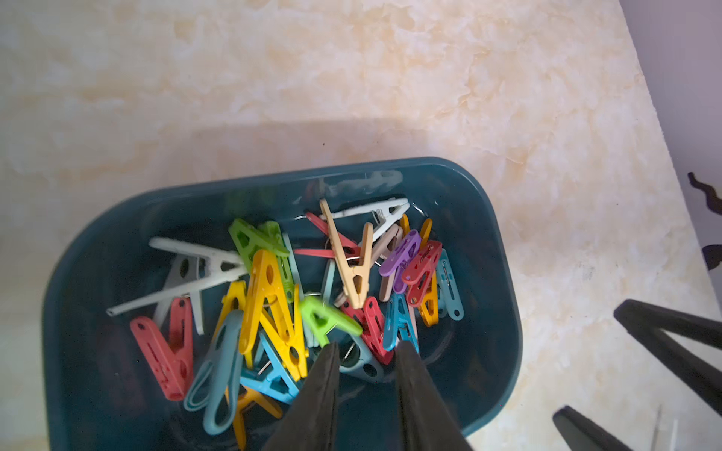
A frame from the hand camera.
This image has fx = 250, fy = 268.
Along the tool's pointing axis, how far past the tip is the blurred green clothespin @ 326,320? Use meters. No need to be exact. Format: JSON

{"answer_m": 0.07}

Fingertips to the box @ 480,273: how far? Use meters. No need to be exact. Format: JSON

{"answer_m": 0.15}

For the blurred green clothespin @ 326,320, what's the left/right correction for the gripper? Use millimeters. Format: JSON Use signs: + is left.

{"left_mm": 25}

